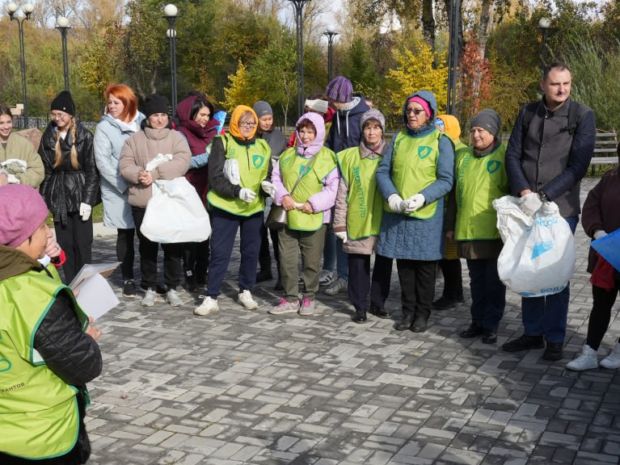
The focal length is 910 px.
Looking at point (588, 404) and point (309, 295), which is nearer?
point (588, 404)

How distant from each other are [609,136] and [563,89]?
1784 centimetres

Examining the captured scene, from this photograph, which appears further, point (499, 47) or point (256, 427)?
point (499, 47)

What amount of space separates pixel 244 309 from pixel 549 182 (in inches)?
123

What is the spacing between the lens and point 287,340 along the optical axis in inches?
291

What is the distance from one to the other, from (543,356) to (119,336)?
11.3ft

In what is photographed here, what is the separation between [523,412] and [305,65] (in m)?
43.2

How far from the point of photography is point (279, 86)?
4550 centimetres

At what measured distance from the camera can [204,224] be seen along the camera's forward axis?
830 centimetres

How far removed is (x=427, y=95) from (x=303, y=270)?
191 cm

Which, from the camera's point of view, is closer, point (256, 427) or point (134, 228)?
point (256, 427)

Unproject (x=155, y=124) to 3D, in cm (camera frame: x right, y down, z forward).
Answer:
(-139, -97, 828)

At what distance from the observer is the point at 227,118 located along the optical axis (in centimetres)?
1039

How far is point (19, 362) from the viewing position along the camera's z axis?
3.01 m

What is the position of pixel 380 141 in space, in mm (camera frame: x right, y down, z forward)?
(606, -781, 7859)

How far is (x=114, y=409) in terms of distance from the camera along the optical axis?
5.78 meters

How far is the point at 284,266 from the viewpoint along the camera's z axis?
841cm

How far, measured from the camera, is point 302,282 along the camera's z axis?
842cm

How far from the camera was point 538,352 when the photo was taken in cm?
708

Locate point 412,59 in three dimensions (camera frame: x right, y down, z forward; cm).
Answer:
(316, -532, 2815)

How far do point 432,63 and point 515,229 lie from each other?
23206mm

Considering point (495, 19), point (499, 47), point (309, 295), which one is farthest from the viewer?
point (499, 47)

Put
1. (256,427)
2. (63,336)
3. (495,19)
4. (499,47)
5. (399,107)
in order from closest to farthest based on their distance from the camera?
1. (63,336)
2. (256,427)
3. (399,107)
4. (495,19)
5. (499,47)
